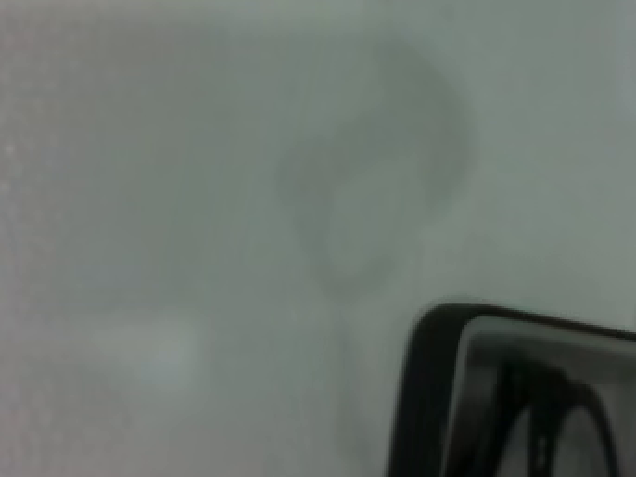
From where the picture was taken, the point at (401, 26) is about 20.8 centimetres away.
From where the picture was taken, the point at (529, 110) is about 22.8 centimetres away.
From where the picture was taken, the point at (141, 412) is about 18.3 centimetres away.
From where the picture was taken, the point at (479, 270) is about 22.2 centimetres away.
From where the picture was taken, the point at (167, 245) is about 18.4 centimetres away.
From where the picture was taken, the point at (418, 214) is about 21.3 centimetres away.
